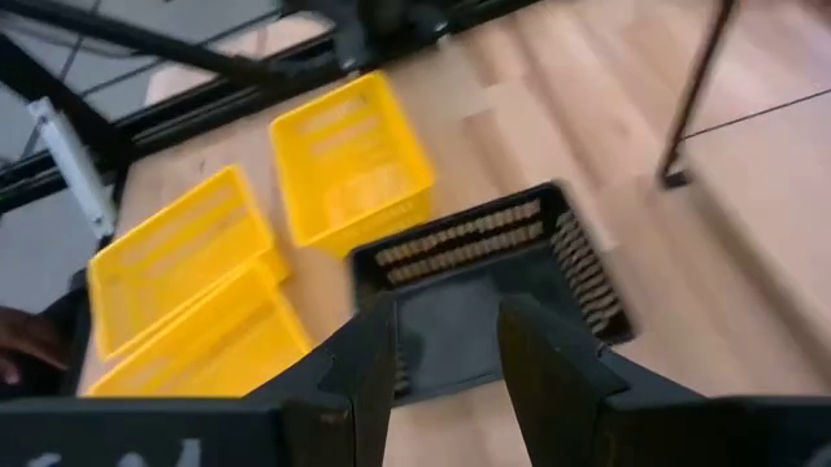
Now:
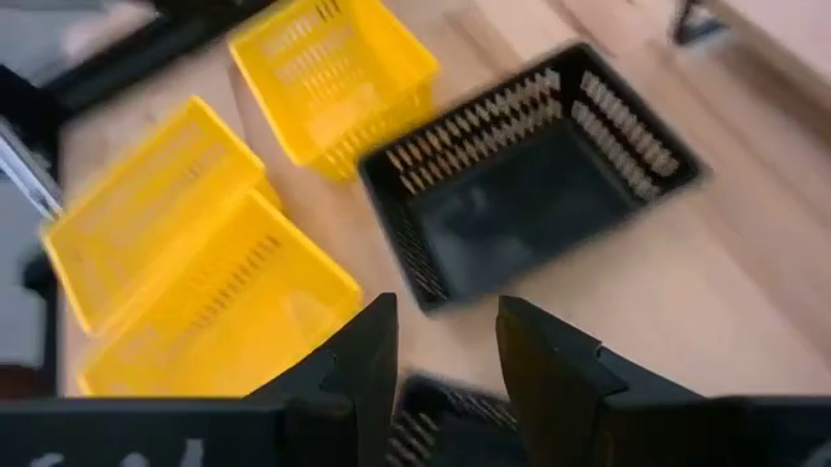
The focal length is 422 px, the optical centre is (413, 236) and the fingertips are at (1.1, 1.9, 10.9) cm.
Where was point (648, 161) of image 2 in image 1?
[597, 297]
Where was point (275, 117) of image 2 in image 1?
[294, 193]
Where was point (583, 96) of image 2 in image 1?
[556, 224]
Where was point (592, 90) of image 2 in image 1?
[563, 221]
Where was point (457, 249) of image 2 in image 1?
[427, 342]
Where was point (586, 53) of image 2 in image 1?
[561, 193]
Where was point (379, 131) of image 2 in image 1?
[378, 227]
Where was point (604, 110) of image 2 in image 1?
[569, 242]
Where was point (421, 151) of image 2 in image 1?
[410, 250]
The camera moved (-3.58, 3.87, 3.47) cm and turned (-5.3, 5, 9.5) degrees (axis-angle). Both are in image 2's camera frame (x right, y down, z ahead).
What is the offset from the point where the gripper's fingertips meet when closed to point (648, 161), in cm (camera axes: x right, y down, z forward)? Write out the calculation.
Match in image 1: (597, 297)
Lens distortion: small
With the camera's turn undone = (597, 297) rotated by (5.3, -5, -9.5) degrees = (558, 229)
Disparity in x = 558 - 648 = -90 px
Pixels from centre = 558 - 413 = 145 px
Depth = (focal length * move right - pixels from centre * move ahead) / disparity = (422 * (-3.58) - 145 * 3.47) / (-90) = (-1510.76 - 503.15) / (-90) = -2013.91 / (-90) = 22.4 cm
Right of the camera = (x - centre x) * depth / focal length = (648 - 413) * 22.4 / 422 = 12.5 cm
Down from the camera = (y - centre y) * depth / focal length = (161 - 236) * 22.4 / 422 = -4.0 cm
Offset = (right, down, depth) - fingertips = (12.5, -4.0, 22.4) - (1.1, 1.9, 10.9) = (11.4, -5.9, 11.5) cm
If I closed now, would that point be between the fingertips? no
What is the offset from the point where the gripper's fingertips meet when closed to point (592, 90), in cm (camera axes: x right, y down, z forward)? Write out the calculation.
Match in image 1: (563, 221)
Lens distortion: small
With the camera's turn undone = (563, 221) rotated by (5.3, -5, -9.5) degrees = (516, 161)
Disparity in x = 516 - 592 = -76 px
Pixels from centre = 516 - 413 = 103 px
Depth = (focal length * move right - pixels from centre * move ahead) / disparity = (422 * (-3.58) - 103 * 3.47) / (-76) = (-1510.76 - 357.41) / (-76) = -1868.17 / (-76) = 24.6 cm
Right of the camera = (x - centre x) * depth / focal length = (592 - 413) * 24.6 / 422 = 10.4 cm
Down from the camera = (y - centre y) * depth / focal length = (90 - 236) * 24.6 / 422 = -8.5 cm
Offset = (right, down, depth) - fingertips = (10.4, -8.5, 24.6) - (1.1, 1.9, 10.9) = (9.3, -10.4, 13.7) cm
If I closed now, would that point be between the fingertips? no
